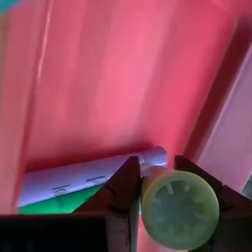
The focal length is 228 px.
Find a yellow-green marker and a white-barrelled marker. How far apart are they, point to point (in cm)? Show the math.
Yellow-green marker: pixel (179, 205), depth ≈ 6.2 cm
White-barrelled marker: pixel (92, 174), depth ≈ 14.9 cm
Difference in the image plane ≈ 4.2 cm
Depth difference = 14.9 - 6.2 = 8.7 cm
Total distance = sqrt(difference in the image plane^2 + depth difference^2) = sqrt(4.2^2 + 8.7^2) = 9.7 cm
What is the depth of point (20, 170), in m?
0.130
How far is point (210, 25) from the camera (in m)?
0.171
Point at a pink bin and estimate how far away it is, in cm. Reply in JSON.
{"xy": [140, 77], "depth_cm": 15.3}
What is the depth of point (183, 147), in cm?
22.4
